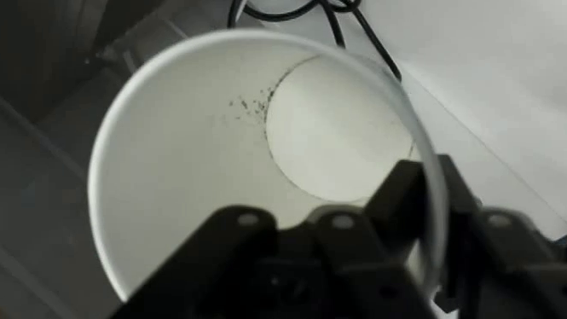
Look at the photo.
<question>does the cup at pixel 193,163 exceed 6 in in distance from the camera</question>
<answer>yep</answer>
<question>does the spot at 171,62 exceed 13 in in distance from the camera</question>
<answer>nope</answer>
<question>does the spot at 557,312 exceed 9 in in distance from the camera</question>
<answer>nope</answer>
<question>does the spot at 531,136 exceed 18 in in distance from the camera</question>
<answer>yep</answer>
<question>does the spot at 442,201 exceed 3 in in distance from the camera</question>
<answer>yep</answer>
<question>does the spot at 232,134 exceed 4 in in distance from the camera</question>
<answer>yep</answer>
